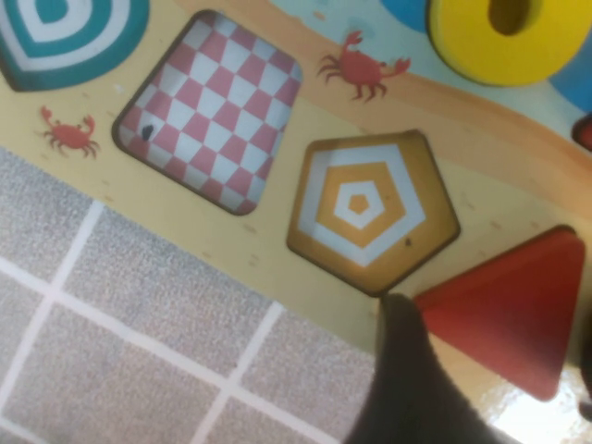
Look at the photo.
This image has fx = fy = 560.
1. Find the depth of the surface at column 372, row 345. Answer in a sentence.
Its depth is about 13.0 cm.
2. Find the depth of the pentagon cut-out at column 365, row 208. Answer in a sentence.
Its depth is about 12.4 cm.
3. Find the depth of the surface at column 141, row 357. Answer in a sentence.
Its depth is about 13.9 cm.
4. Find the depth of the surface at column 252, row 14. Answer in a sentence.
Its depth is about 11.7 cm.
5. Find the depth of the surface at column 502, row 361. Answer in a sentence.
Its depth is about 12.4 cm.
